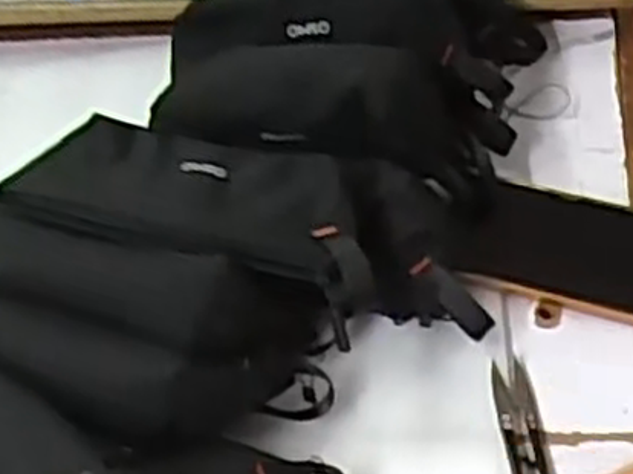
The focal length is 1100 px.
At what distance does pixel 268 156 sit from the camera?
0.643m

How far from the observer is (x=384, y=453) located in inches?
23.12

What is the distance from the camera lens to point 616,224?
0.655 metres

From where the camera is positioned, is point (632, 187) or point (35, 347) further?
point (632, 187)

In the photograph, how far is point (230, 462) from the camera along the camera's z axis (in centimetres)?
57.4

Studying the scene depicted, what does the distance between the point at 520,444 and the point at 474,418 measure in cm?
2.8

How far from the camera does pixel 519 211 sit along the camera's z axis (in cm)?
67.5

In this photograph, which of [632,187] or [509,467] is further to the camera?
[632,187]

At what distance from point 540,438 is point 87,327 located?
0.248 meters

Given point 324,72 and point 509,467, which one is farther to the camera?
point 324,72

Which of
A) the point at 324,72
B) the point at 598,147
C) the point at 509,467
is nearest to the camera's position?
the point at 509,467

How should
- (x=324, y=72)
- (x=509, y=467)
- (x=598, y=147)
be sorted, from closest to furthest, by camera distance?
(x=509, y=467) < (x=324, y=72) < (x=598, y=147)

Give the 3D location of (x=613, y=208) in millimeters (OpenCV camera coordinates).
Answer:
(181, -17, 657)

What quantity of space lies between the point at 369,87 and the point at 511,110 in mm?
144

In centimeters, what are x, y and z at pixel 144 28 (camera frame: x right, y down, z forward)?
(-12.3, -15.1, 82.1)

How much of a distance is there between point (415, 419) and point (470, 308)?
0.228 feet

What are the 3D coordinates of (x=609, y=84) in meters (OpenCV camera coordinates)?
(0.199, -0.104, 0.733)

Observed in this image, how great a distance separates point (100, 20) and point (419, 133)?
0.294m

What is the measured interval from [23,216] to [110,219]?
5.2 cm

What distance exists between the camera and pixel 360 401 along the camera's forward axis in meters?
0.603

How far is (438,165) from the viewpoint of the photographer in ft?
2.158

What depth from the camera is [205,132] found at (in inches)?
26.62

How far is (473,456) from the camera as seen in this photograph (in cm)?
58.0
